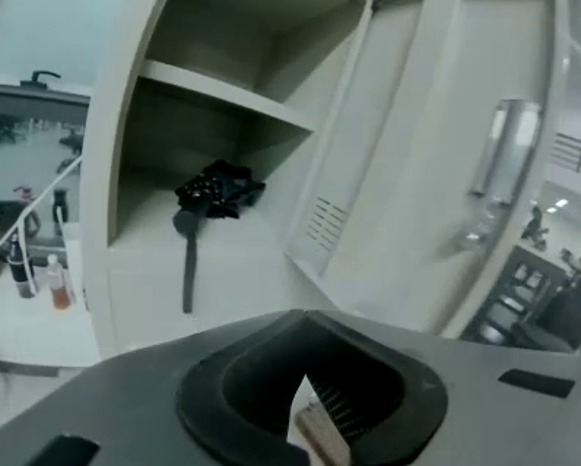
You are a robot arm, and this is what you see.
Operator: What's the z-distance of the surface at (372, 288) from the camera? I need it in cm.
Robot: It's roughly 22.9cm from the lens.
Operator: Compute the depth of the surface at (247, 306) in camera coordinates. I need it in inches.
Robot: Approximately 14.7in.
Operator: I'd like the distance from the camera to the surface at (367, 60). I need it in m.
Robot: 0.228m from the camera.
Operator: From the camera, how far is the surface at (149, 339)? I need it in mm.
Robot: Estimated at 296mm.
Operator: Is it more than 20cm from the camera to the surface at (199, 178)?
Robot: Yes
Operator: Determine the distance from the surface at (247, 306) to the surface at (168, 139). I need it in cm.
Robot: Approximately 46.1cm.
